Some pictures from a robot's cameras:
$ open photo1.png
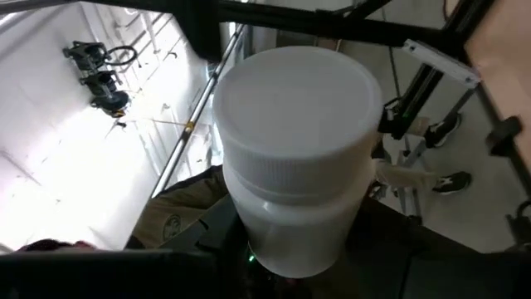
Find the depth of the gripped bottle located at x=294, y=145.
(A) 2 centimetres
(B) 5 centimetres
B

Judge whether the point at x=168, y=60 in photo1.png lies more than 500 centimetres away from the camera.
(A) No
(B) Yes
A

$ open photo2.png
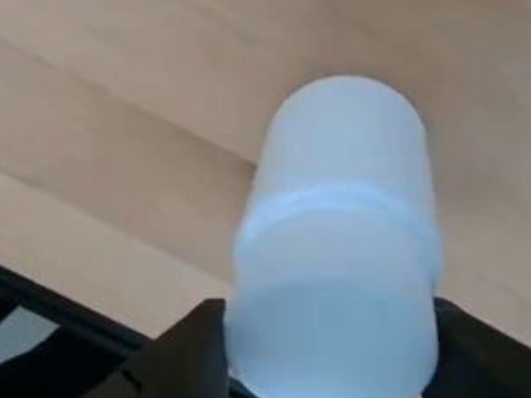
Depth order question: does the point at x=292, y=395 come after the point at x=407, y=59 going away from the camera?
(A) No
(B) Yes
A

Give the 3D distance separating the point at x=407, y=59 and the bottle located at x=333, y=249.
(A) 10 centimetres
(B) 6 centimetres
B

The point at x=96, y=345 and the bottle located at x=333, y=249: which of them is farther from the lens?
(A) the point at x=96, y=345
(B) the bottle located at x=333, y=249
A

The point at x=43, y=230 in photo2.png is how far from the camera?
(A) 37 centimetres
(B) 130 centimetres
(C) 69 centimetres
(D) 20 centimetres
D

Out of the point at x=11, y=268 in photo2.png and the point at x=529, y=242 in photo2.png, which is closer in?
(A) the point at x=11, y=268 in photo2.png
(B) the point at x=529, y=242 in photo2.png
B

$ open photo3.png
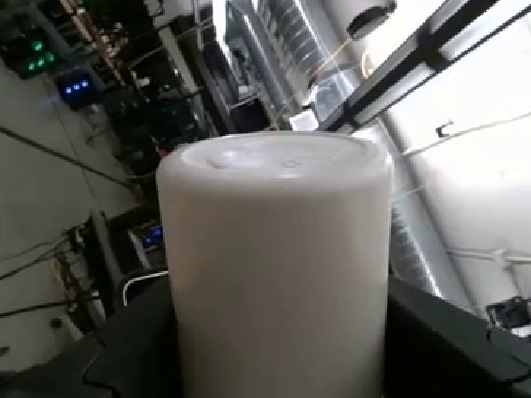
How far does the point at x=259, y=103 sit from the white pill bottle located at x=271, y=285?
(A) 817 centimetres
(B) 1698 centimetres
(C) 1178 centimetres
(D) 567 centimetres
D

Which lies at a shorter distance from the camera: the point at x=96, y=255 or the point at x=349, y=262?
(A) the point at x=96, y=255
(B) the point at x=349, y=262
B

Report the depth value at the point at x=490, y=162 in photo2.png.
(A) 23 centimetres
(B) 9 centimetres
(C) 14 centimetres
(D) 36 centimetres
C

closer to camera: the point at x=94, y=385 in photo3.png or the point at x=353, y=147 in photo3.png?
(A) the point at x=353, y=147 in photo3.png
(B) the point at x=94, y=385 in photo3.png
B

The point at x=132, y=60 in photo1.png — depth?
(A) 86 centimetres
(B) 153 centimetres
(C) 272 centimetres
C

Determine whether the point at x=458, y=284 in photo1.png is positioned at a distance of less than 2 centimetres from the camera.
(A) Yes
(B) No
B

